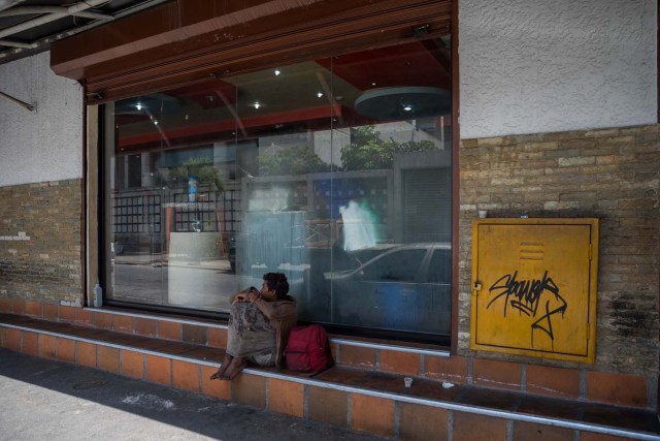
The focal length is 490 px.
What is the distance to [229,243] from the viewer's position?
257 inches

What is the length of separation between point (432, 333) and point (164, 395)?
9.19 ft

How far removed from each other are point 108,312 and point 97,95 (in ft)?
9.96

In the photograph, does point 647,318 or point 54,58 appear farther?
point 54,58

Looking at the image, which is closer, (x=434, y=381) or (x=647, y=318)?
(x=647, y=318)

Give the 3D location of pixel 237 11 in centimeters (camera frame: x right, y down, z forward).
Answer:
(-97, -218, 513)

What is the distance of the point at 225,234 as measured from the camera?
21.5 ft

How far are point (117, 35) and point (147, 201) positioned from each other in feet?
7.67

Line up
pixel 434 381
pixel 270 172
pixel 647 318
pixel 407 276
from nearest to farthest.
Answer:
pixel 647 318 → pixel 434 381 → pixel 407 276 → pixel 270 172

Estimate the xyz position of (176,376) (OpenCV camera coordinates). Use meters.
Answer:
(-1.63, 1.66, 5.21)

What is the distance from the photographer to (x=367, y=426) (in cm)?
409

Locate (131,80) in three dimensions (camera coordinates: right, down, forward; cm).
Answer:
(-268, -189, 662)

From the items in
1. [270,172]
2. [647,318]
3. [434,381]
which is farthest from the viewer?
[270,172]

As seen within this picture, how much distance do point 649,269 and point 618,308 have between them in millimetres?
359

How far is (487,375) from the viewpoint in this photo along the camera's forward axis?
13.5 ft

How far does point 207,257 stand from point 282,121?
6.99 feet

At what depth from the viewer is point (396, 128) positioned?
5.32 metres

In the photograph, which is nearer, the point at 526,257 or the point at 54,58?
the point at 526,257

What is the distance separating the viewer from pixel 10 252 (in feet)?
26.1

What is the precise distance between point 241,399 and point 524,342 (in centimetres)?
266

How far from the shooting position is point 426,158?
16.8 ft

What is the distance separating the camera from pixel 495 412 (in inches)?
142

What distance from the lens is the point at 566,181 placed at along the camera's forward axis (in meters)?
3.84
